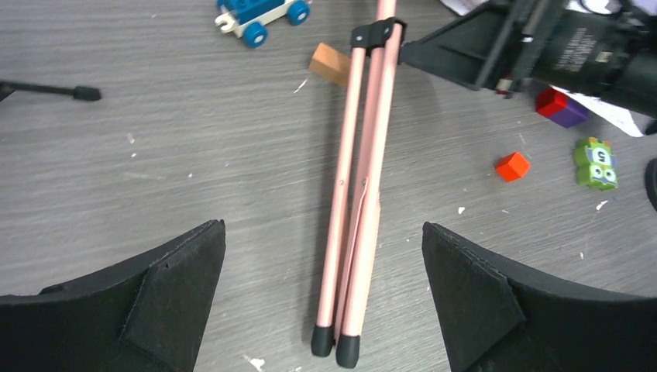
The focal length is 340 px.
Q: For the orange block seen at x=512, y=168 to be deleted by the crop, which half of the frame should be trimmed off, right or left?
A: right
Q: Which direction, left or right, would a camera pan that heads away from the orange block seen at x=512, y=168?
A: left
